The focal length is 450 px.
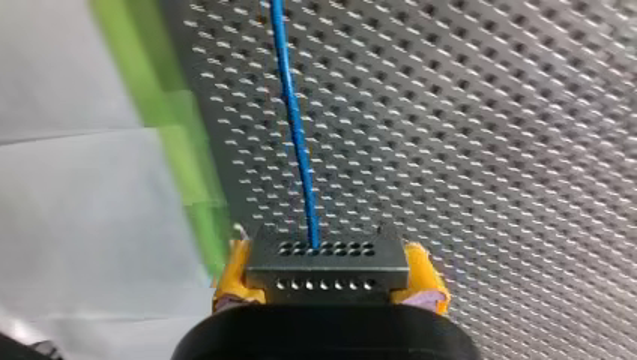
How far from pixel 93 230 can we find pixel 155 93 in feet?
0.603

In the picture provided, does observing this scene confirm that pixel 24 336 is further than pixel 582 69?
Yes

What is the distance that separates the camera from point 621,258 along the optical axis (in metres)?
0.426

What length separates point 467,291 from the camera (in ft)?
1.519

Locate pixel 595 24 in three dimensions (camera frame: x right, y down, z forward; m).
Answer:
(0.193, -0.118, 0.317)

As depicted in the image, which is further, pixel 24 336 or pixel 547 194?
pixel 24 336

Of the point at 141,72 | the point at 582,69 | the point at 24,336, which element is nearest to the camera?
the point at 582,69

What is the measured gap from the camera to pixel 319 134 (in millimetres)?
382

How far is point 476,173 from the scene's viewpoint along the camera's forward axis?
0.387m

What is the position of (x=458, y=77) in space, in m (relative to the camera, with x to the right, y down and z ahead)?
(0.105, -0.088, 0.345)

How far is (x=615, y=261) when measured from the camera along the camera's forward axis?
0.429 meters

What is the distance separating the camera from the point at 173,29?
0.343 meters

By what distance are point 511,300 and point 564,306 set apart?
5.4 centimetres

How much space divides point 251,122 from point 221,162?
0.050 metres

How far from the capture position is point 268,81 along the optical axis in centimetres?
35.9

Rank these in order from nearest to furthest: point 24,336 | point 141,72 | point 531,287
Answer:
1. point 141,72
2. point 531,287
3. point 24,336

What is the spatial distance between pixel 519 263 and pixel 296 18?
30.5cm

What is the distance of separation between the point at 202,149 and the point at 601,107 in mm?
325

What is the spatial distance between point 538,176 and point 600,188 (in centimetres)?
5.4

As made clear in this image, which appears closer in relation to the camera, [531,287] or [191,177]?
[191,177]

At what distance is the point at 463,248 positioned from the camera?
43.3cm

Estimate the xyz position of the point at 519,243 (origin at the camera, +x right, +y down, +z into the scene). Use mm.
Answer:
(186, 48, 425)

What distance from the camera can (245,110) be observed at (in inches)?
14.70
